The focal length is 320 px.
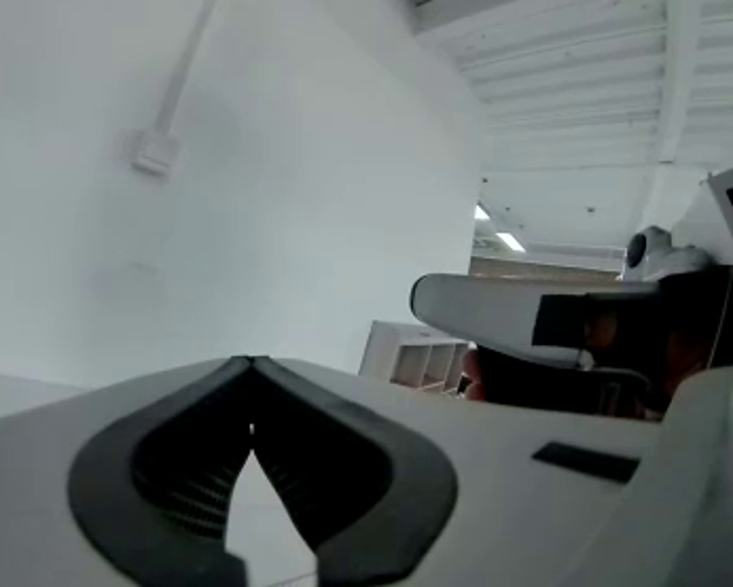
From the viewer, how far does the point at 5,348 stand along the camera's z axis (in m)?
0.397

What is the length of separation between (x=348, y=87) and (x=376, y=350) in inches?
38.56

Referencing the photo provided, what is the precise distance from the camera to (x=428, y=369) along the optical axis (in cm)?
165.0

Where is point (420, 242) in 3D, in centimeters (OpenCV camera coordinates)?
(24.6, -22.0, 149.1)

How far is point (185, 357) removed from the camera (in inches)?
29.33

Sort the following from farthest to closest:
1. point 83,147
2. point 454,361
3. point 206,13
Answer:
point 454,361
point 206,13
point 83,147

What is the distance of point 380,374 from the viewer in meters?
1.308

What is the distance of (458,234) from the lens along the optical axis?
1.786 metres

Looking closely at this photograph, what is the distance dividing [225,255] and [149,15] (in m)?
0.640

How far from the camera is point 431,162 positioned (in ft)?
4.795

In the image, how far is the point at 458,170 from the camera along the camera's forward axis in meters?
1.691

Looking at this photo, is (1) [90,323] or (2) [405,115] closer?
(1) [90,323]

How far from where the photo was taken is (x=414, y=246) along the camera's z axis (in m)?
1.453

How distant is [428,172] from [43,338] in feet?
5.043

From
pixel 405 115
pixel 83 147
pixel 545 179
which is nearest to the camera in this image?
pixel 83 147

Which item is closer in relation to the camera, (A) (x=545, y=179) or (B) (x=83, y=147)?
(B) (x=83, y=147)

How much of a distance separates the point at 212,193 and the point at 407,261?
92.9 cm

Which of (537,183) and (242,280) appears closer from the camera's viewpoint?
(242,280)

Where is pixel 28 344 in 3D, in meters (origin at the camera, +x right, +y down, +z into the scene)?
(-0.658, 0.164, 0.436)

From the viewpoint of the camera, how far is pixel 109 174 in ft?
1.577

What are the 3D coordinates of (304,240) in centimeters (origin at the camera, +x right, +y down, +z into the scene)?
(-18.4, -15.7, 96.1)

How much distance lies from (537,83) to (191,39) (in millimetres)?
1868

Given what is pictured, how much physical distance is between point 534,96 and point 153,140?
2088 millimetres
